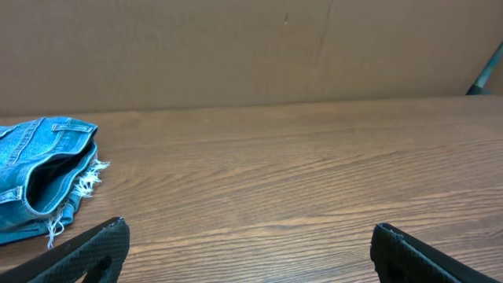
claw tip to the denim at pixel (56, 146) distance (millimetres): 350
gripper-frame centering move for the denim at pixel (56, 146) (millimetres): left by 257 and down by 79
